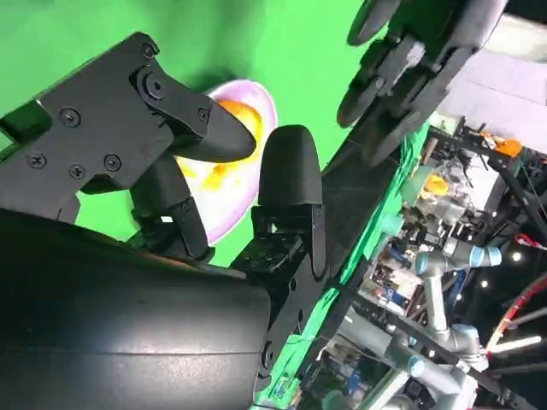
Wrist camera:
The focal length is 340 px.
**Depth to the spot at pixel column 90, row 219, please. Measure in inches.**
approximately 10 in

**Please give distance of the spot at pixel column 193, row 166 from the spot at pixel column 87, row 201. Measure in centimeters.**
approximately 8 cm

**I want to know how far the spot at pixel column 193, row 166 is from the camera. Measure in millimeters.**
approximately 270 mm

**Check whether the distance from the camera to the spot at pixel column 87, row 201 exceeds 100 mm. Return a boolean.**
true

